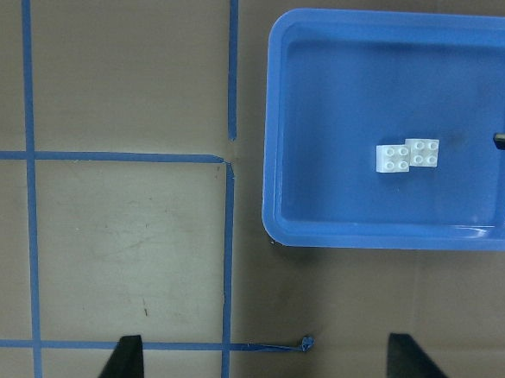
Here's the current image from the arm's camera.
Looking down from my wrist, is the blue tray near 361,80 off to my left? Reply YES or NO.
NO.
What is the current distance between the fingertips and the block near 392,156? Use millimetres. Roughly is fine. Write numbers in words.
Three hundred sixty-two millimetres.
need the TCP aimed at the blue tray, camera frame up or down?
Up.
Moving forward 700 millimetres along where it's aimed, does the hand stay short of the blue tray? Reply YES or NO.
NO.
